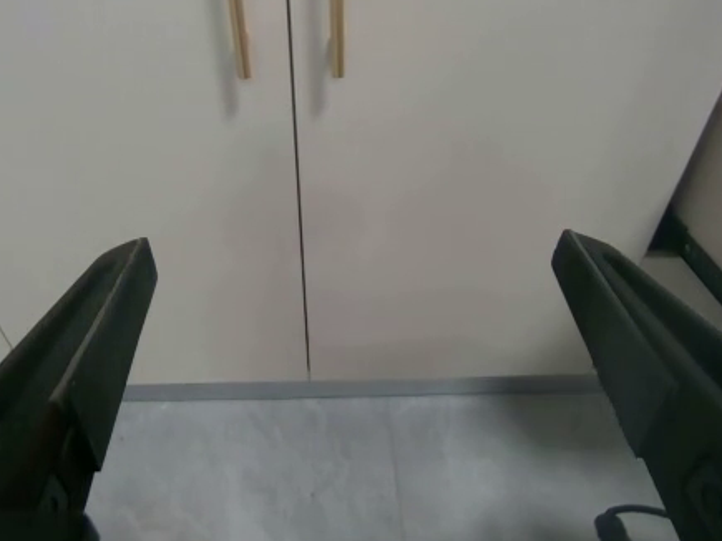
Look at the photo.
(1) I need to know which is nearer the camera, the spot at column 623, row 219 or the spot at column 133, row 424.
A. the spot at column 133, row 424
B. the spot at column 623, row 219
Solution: B.
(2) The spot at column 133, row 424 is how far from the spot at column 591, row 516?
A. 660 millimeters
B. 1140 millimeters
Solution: A.
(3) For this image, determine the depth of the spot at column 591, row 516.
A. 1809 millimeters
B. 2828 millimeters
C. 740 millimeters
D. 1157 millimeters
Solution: C.
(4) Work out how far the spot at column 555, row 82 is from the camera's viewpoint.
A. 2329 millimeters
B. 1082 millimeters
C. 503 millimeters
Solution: C.
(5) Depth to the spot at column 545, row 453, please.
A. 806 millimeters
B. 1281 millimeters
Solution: A.
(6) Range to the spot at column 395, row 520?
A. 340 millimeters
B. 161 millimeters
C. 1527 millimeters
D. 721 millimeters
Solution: D.
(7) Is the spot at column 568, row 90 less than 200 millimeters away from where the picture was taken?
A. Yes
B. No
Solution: B.
